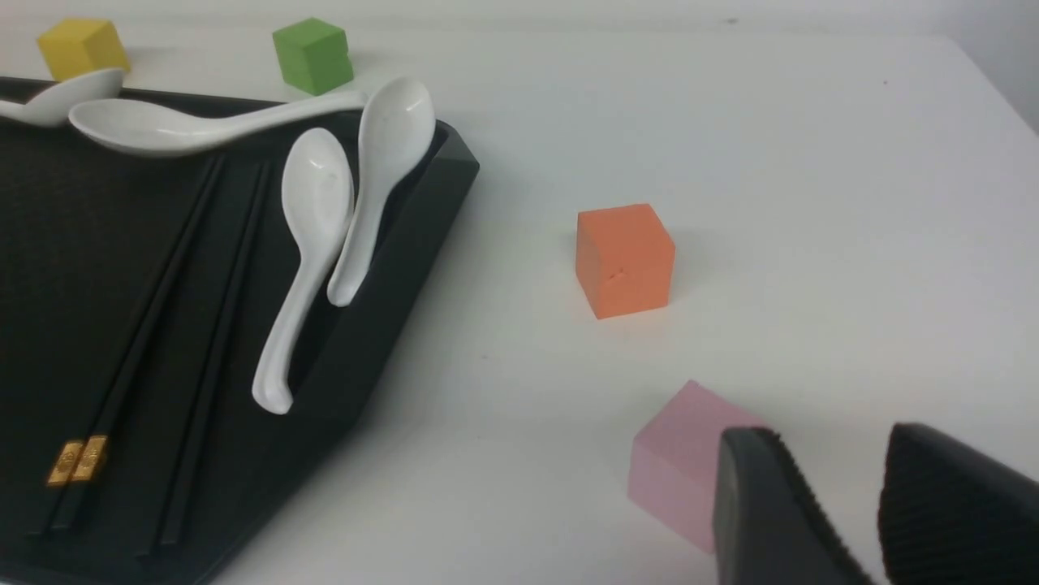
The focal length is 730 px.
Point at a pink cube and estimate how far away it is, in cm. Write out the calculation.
Position in the image: (677, 471)
Opposite edges: (662, 521), (715, 394)
Size in pixels = √((715 - 662)² + (521 - 394)²) = 138 px
Physical size ≈ 4.9 cm
Depth = focal length × physical size / size in pixels = 730 × 4.9 / 138 = 25.9 cm
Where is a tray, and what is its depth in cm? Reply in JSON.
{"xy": [65, 244], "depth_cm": 40.2}
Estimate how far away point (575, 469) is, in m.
0.285
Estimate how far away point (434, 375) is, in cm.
32.7
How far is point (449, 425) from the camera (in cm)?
30.6
